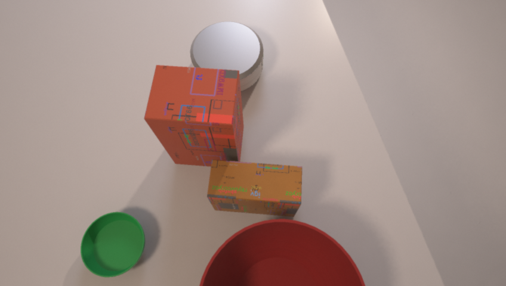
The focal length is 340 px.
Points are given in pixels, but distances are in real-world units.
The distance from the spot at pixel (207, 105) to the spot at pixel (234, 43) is 5.8 in.
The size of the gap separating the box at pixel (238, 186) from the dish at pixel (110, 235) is 2.8 in.
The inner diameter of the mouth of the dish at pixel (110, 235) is 2.3 in.
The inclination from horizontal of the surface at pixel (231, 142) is 90 deg.
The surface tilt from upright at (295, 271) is 90 deg.
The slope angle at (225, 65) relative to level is 0 deg.
